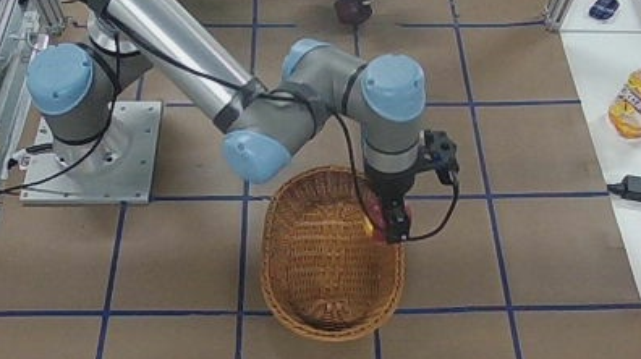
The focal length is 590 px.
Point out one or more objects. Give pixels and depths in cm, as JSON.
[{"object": "dark blue checkered pouch", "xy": [604, 7], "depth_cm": 152.2}]
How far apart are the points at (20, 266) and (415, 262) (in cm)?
73.8
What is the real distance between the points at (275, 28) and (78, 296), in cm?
76.6
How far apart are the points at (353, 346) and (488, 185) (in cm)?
43.8
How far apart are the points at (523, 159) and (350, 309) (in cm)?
50.0
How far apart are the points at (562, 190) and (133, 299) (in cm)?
85.6
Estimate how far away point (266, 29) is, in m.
1.405
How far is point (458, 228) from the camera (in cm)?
114.7
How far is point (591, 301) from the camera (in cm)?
106.3
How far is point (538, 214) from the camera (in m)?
1.153
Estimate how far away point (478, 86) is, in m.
1.317
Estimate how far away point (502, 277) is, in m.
1.091
